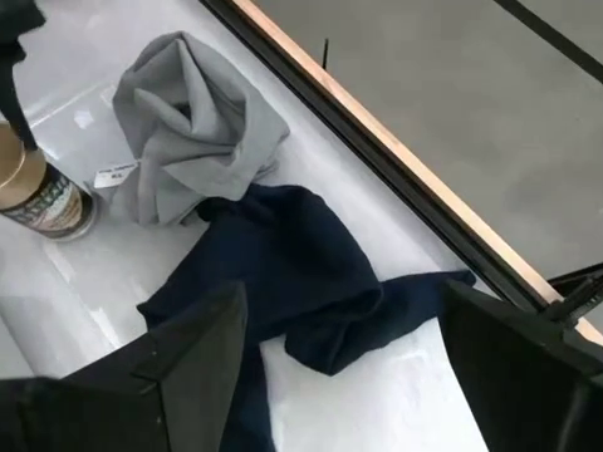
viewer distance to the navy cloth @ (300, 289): 30.1 cm.
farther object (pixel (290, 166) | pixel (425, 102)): Pixel (425, 102).
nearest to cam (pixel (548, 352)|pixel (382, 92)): Pixel (548, 352).
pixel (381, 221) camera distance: 37.8 cm.
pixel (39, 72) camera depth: 43.7 cm.
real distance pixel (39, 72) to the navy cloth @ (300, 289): 37.7 cm.
